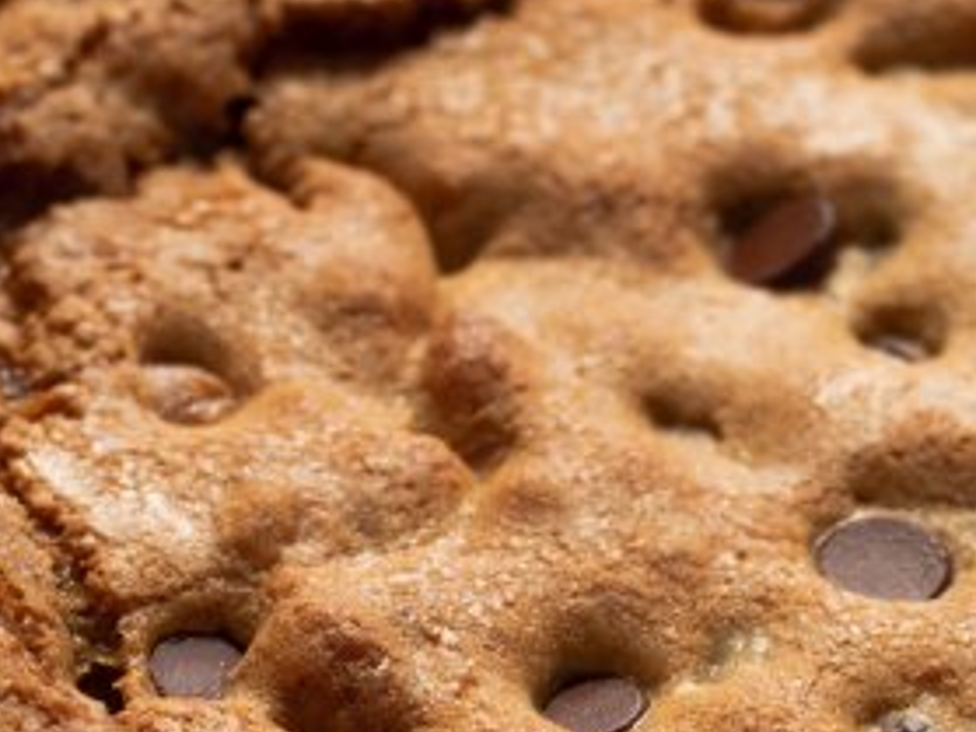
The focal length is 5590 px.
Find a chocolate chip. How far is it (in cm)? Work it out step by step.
Position in the image: (883, 558)
Edge pixels: (816, 548), (953, 569)
Size in the image = √((953 - 816)² + (569 - 548)²) = 139 px
Physical size ≈ 1.1 cm
Depth = focal length · physical size / size in the image = 5590 · 1.1 / 139 = 44.2 cm
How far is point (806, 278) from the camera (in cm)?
47.9
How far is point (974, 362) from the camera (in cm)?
46.5
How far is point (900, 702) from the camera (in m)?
0.432
